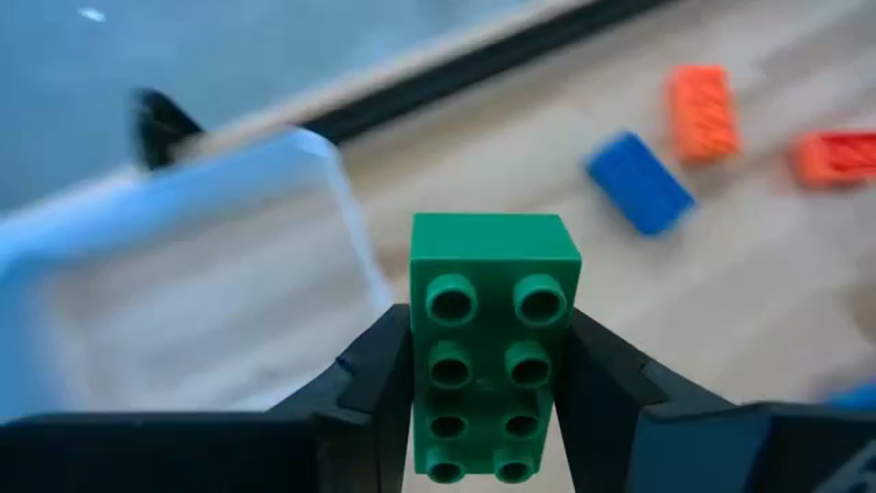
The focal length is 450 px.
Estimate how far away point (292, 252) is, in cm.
27.8
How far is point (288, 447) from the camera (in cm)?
3.5
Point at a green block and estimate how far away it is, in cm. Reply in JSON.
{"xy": [494, 260], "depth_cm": 7.9}
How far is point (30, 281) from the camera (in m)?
0.251
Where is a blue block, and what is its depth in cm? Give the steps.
Position in the image: (652, 199)
Edge pixels: (605, 147), (674, 223)
Span in the image = sqrt((674 - 605)^2 + (223 - 147)^2) = 103 px
Physical span ≈ 6.5 cm
Depth = focal length * physical span / span in the image = 450 * 6.5 / 103 = 28.4 cm
